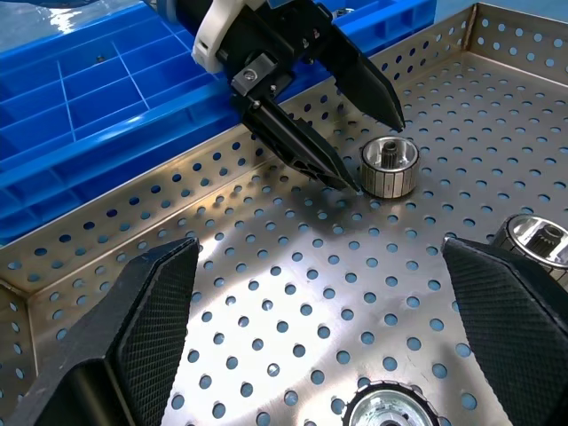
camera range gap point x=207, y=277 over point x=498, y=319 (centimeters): 13
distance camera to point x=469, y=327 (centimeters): 9
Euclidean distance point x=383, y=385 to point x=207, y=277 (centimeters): 11
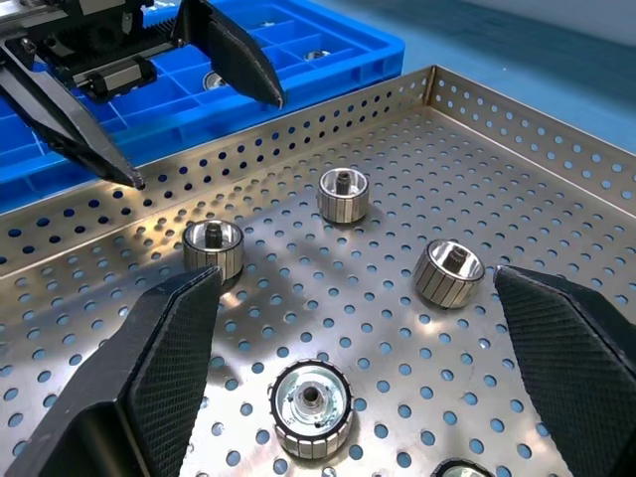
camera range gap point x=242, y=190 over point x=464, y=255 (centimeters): 8
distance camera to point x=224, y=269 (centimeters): 23
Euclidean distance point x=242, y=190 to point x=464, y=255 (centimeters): 17
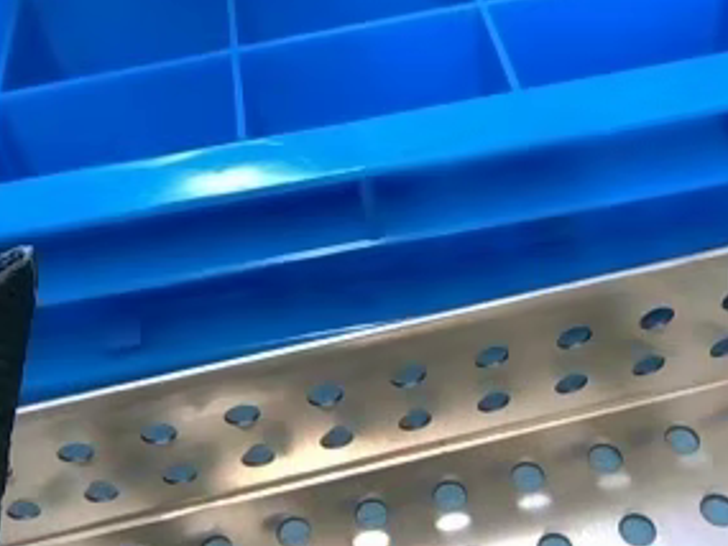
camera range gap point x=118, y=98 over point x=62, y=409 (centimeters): 5
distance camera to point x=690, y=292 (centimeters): 17
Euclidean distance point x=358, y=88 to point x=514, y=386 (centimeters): 7
